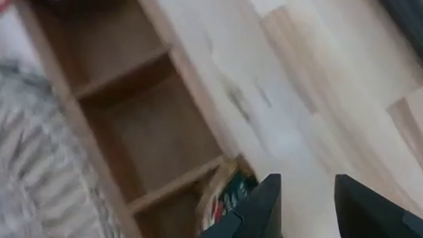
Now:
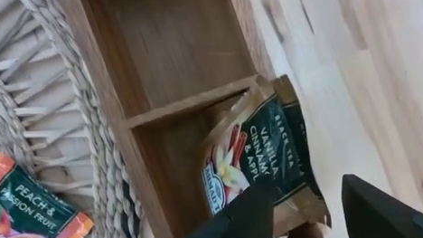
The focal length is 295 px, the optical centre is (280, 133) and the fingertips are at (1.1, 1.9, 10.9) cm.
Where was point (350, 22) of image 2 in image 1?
[300, 93]
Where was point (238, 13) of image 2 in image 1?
[203, 111]
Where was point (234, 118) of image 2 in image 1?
[212, 191]
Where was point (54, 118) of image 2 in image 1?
[71, 215]
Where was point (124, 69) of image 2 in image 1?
[123, 166]
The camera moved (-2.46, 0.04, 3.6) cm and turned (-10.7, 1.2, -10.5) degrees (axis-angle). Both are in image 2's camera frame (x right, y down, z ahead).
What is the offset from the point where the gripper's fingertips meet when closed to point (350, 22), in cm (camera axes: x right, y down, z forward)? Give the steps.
Same point in image 1: (300, 93)
Lens distortion: small
Corrected for the turn = (300, 93) rotated by (10.7, -1.2, 10.5) degrees = (307, 39)
Shift in x = 307 - 350 = -43 px
Pixels from centre = 307 - 280 = 27 px
Depth = (focal length * move right - pixels from centre * move ahead) / shift = (295 * (-2.46) - 27 * 3.6) / (-43) = (-725.7 - 97.2) / (-43) = -822.9 / (-43) = 19.1 cm
Right of the camera = (x - centre x) * depth / focal length = (350 - 280) * 19.1 / 295 = 4.5 cm
Down from the camera = (y - centre y) * depth / focal length = (22 - 133) * 19.1 / 295 = -7.2 cm
Offset = (right, down, depth) - fingertips = (4.5, -7.2, 19.1) - (1.1, 1.9, 10.9) = (3.4, -9.1, 8.2) cm
If I closed now, would that point be between the fingertips? no
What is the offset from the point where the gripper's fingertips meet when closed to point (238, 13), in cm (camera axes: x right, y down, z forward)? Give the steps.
Same point in image 1: (203, 111)
Lens distortion: small
Corrected for the turn = (203, 111) rotated by (10.7, -1.2, 10.5) degrees = (204, 39)
Shift in x = 204 - 238 = -34 px
Pixels from centre = 204 - 280 = -76 px
Depth = (focal length * move right - pixels from centre * move ahead) / shift = (295 * (-2.46) - (-76) * 3.6) / (-34) = (-725.7 - (-273.6)) / (-34) = -452.1 / (-34) = 13.3 cm
Right of the camera = (x - centre x) * depth / focal length = (238 - 280) * 13.3 / 295 = -1.9 cm
Down from the camera = (y - centre y) * depth / focal length = (13 - 133) * 13.3 / 295 = -5.4 cm
Offset = (right, down, depth) - fingertips = (-1.9, -5.4, 13.3) - (1.1, 1.9, 10.9) = (-3.0, -7.3, 2.4) cm
If I closed now, would that point be between the fingertips? no
